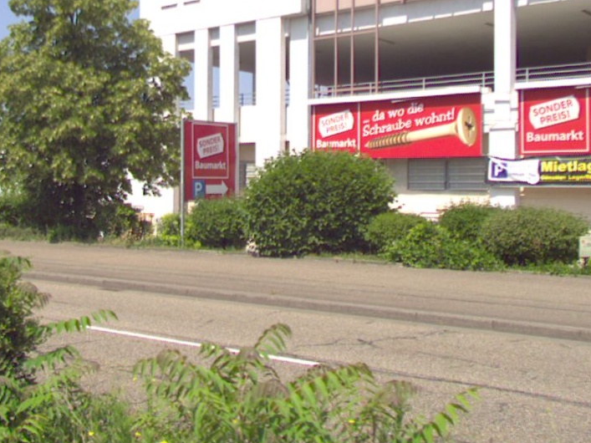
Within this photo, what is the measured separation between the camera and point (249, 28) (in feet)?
99.9

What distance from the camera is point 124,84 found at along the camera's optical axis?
77.3ft

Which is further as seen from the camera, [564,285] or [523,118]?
[523,118]

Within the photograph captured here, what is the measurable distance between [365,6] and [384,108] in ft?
11.9

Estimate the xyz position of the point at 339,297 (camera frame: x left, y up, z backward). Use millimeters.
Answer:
(-597, -1039, -12270)

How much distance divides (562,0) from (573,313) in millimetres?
16729

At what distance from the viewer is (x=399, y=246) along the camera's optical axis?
17.1 m

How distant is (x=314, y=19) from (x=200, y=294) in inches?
713

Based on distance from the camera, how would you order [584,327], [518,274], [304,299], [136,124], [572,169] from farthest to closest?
1. [572,169]
2. [136,124]
3. [518,274]
4. [304,299]
5. [584,327]

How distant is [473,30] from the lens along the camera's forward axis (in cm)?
2978

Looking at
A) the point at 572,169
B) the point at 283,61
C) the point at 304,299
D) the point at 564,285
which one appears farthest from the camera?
the point at 283,61

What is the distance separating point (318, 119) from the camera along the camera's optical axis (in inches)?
1139

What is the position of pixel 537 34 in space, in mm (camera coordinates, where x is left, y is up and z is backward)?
(-8465, 6484, -30953)

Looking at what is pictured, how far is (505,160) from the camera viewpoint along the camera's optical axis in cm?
2541

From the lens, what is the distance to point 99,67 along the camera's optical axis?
23.5 m

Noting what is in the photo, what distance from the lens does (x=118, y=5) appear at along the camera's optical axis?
76.7ft

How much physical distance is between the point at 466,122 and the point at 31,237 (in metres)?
13.4

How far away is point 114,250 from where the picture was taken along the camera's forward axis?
66.4 feet

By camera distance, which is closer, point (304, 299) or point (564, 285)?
point (304, 299)

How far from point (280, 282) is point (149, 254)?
18.9ft

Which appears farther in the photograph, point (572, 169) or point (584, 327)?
point (572, 169)

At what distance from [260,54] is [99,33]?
1178cm

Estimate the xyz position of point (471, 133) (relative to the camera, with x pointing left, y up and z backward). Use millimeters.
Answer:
(-5179, 2584, -25946)
